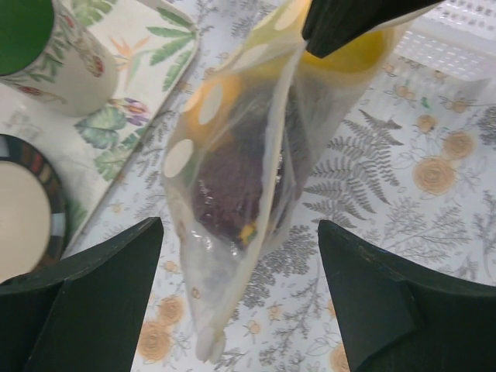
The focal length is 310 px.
Between the white perforated basket at 452,39 and the image centre, which has the larger pixel x-coordinate, the centre or the object?
The object
Of the left or right border of the picture, which does the white perforated basket at 452,39 sit nearer to?
Right
